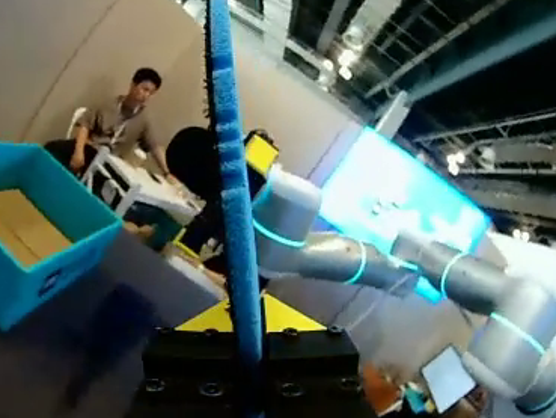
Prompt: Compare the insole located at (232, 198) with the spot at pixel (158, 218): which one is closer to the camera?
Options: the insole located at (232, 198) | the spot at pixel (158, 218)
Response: the insole located at (232, 198)

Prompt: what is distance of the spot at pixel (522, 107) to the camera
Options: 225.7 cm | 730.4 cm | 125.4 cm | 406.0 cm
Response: 406.0 cm

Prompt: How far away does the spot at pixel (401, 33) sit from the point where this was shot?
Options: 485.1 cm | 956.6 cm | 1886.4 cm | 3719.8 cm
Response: 485.1 cm

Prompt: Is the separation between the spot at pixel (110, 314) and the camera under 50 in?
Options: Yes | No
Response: Yes

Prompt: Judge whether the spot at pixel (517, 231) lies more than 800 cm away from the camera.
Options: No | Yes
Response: No

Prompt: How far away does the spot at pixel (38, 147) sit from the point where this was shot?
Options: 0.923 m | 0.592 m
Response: 0.592 m

